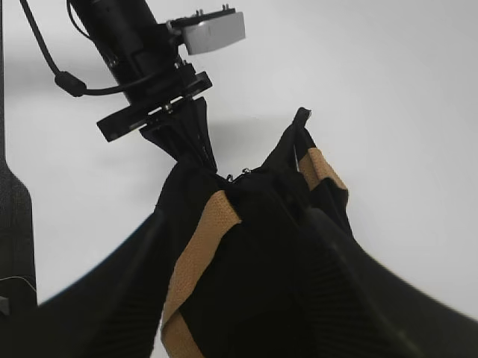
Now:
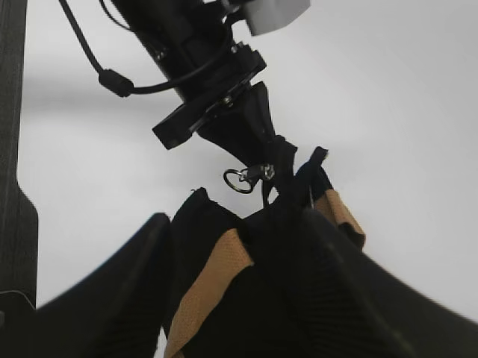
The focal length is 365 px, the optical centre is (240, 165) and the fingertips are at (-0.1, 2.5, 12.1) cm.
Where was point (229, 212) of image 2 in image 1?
[217, 176]
